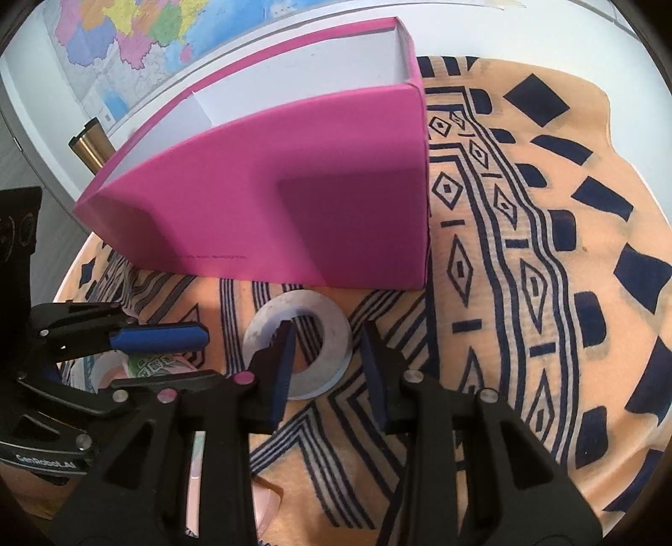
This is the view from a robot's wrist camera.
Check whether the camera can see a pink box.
yes
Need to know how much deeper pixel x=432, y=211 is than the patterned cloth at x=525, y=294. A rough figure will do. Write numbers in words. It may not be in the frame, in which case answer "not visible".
five centimetres
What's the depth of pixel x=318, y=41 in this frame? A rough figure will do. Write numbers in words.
twenty centimetres
